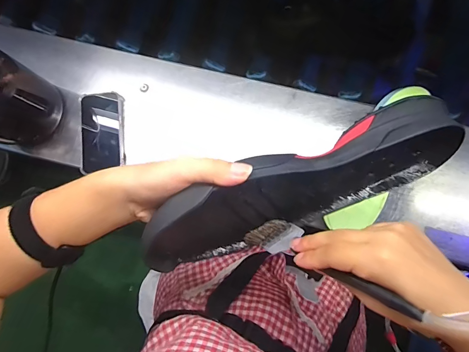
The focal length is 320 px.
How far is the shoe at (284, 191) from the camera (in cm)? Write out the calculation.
Edge pixels: (144, 254), (450, 114)
Physical span across the view ~ 32.1 cm
Span in pixels = sqrt((450 - 144)**2 + (254 - 114)**2) = 337 px
Depth = focal length * physical span / span in pixels = 320 * 32.1 / 337 = 30.5 cm
